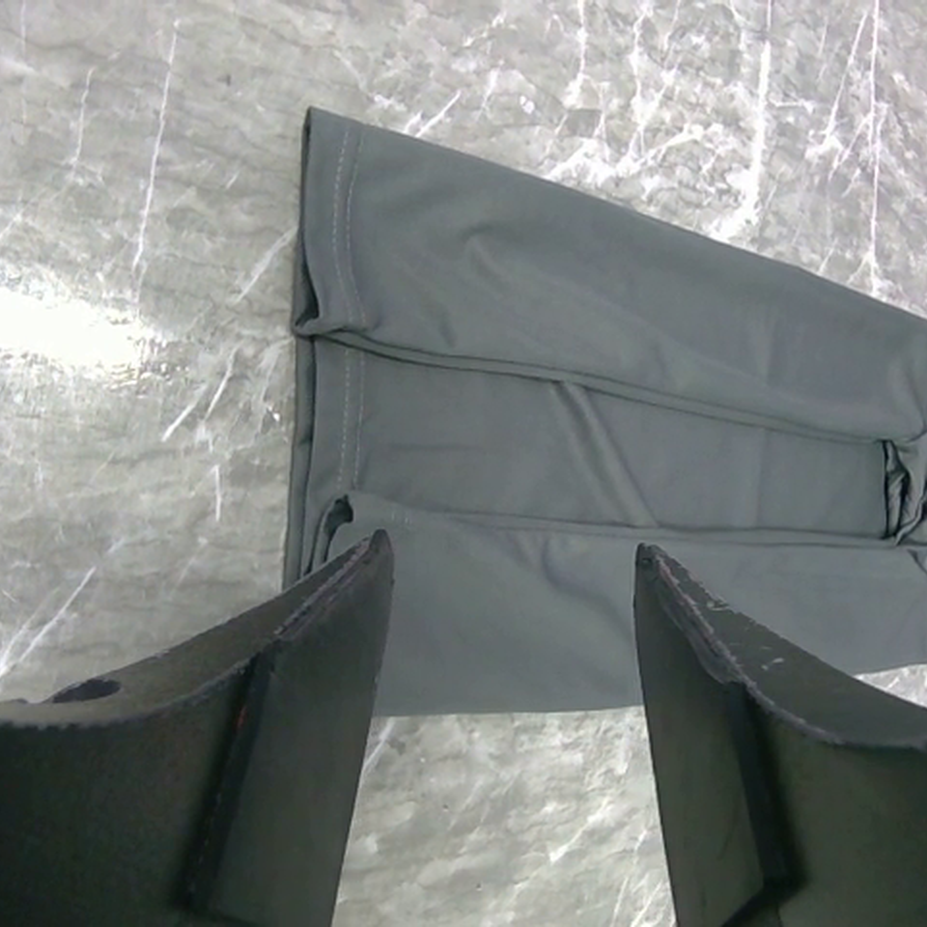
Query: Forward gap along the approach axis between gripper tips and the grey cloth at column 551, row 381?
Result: 17 centimetres
